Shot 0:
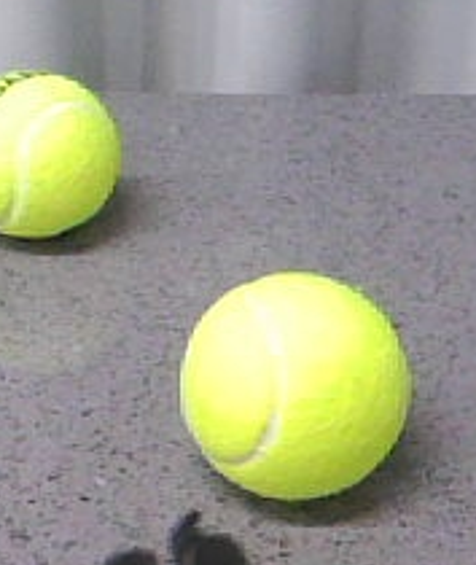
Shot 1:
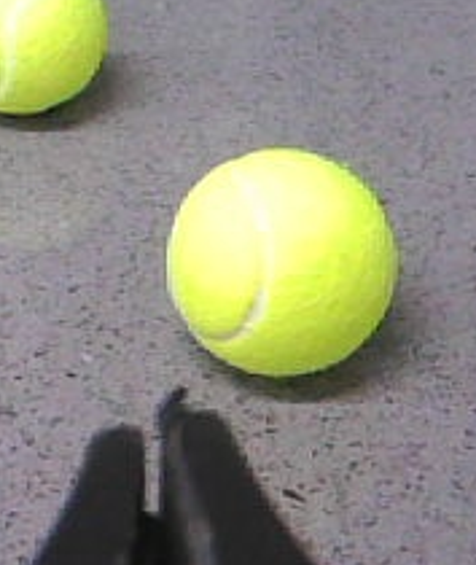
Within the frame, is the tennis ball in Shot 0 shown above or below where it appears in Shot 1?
below
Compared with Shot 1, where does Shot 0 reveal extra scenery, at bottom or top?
top
